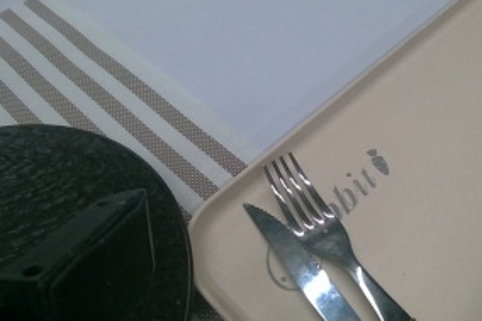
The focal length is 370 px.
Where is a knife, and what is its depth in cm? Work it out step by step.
Position in the image: (321, 294)
Endpoints: (313, 305), (335, 288)
Span in pixels = √((335 - 313)² + (305 - 288)²) = 28 px
True span ≈ 1.3 cm
Depth = focal length × true span / span in pixels = 370 × 1.3 / 28 = 17.2 cm
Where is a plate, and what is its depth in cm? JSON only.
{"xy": [14, 177], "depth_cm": 20.3}
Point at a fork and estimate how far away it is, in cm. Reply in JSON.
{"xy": [314, 223], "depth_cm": 20.3}
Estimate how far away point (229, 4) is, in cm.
31.9
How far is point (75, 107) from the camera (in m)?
0.251
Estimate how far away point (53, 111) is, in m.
0.250
